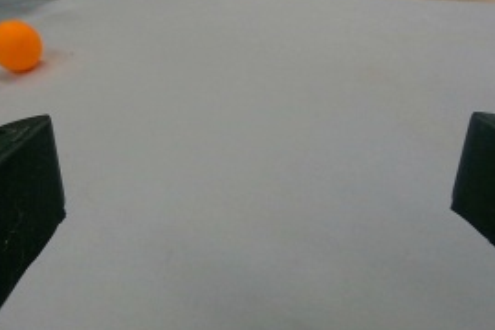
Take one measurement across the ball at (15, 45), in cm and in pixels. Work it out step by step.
Real span ~ 4.1 cm
Opposite edges: (15, 21), (15, 72)
Span in the image = 72 - 21 = 51 px
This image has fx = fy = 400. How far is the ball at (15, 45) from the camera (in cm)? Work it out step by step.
Depth = focal length * real span / span in the image = 400 * 4.1 / 51 = 32.2 cm
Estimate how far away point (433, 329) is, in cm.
13.1
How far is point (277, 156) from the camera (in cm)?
21.0
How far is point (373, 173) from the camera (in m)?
0.191
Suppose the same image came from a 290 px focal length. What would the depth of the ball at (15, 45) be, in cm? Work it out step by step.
Depth = focal length * real span / span in the image = 290 * 4.1 / 51 = 23.3 cm
